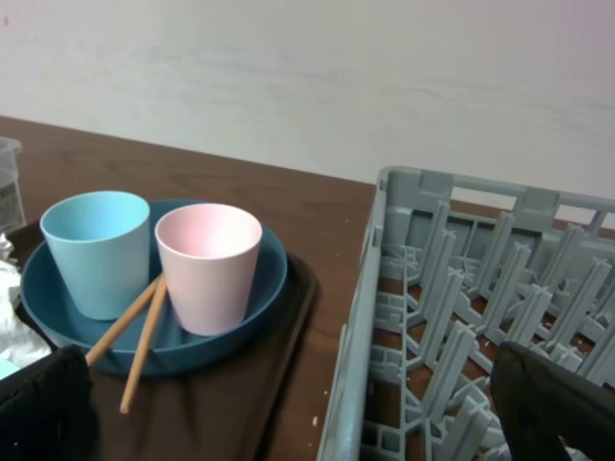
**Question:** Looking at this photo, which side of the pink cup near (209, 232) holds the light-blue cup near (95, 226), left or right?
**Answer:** left

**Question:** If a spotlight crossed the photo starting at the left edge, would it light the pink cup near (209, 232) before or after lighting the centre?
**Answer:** before

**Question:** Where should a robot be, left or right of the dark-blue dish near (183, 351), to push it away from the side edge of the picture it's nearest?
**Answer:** left

